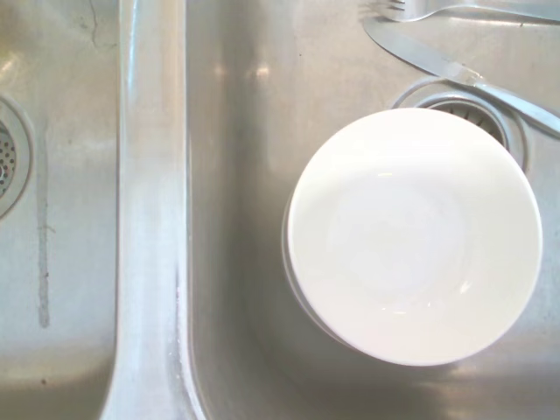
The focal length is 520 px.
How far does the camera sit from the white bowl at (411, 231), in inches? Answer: roughly 13.1 in
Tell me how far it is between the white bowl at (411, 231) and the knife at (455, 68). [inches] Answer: roughly 6.3 in
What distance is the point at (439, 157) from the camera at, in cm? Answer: roughly 32.5 cm
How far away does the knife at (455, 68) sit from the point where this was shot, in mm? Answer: roughly 416 mm
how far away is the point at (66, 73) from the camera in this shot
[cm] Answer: roughly 40.8 cm
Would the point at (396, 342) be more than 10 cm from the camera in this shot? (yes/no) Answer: yes
